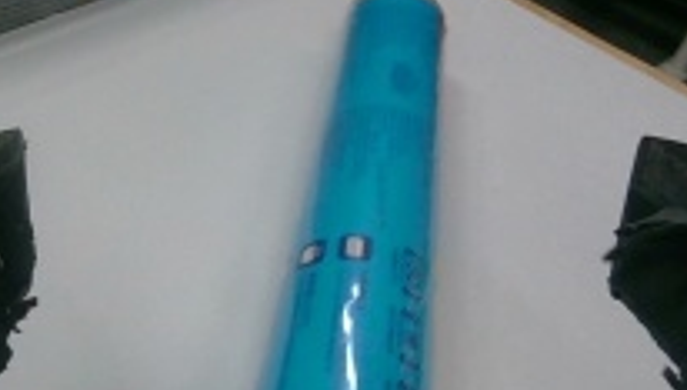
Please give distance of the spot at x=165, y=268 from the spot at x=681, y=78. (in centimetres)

~171.9 centimetres

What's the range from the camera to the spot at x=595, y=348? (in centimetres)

~33.8 centimetres

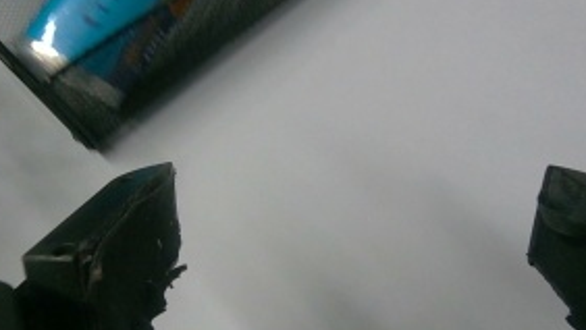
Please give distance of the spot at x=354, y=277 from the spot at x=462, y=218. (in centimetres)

~5.4 centimetres

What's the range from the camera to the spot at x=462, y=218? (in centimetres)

~19.6 centimetres

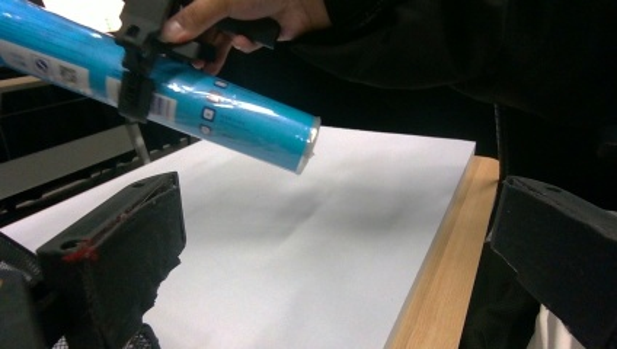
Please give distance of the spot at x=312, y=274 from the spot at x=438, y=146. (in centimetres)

~35.3 centimetres

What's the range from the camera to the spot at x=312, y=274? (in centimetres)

~29.8 centimetres

